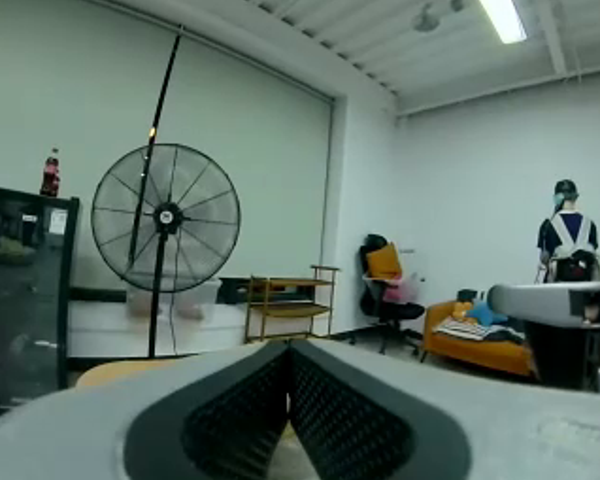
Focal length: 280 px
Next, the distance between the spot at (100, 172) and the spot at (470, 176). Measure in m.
3.43 metres.
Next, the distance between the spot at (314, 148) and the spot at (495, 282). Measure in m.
2.30 metres.
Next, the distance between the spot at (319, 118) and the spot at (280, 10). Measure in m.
1.17 metres.
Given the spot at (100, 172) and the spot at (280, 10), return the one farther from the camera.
The spot at (280, 10).
